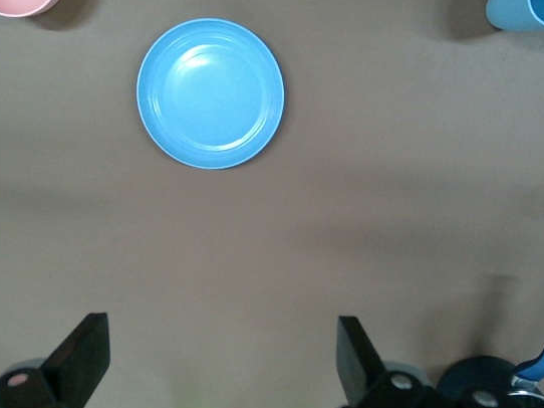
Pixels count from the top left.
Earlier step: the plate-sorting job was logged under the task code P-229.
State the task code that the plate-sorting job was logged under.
The plate-sorting job was logged under the task code P-229.
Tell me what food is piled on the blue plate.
There is no food on the blue plate; it is empty.
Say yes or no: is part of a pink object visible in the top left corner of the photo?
Yes, part of a pink object is visible in the top left corner.
How much reach is still needed along the approach axis to get level with the light blue plate at <211, 93> in cm? Format: JSON
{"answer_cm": 39.5}
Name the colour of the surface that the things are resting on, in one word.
Beige
